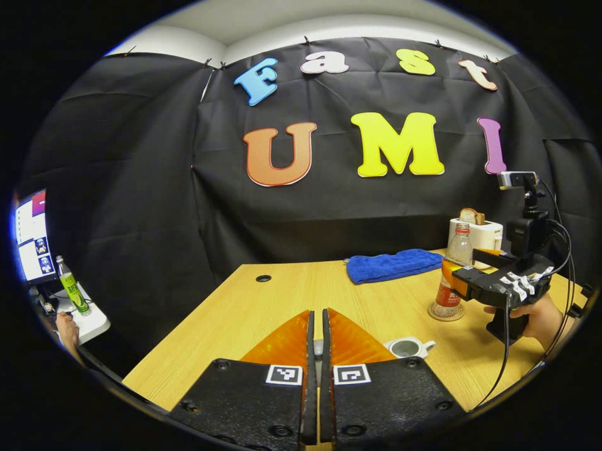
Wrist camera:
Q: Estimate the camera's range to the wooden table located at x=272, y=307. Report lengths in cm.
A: 45.1
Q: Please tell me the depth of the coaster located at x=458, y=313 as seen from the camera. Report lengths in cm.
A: 28.8
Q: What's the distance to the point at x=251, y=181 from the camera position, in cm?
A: 75.9
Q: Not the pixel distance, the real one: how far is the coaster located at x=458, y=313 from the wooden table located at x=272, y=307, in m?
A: 0.434
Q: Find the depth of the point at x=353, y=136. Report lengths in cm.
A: 66.0
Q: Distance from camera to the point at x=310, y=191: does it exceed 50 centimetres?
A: yep
